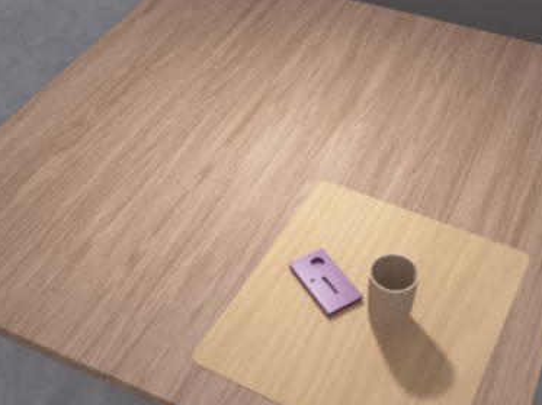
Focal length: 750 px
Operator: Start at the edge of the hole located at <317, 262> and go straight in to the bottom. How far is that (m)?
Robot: about 0.01 metres
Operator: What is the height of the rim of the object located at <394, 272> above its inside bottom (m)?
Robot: about 0.10 metres
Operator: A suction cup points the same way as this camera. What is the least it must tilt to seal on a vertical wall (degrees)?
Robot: about 46°
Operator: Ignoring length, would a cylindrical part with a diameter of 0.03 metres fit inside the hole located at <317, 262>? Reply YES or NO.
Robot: NO
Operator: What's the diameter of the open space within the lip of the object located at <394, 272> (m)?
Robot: about 0.06 metres
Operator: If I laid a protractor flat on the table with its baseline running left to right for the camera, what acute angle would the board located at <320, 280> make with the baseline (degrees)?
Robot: about 60°
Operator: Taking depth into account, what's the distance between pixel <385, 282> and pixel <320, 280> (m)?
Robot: about 0.11 metres
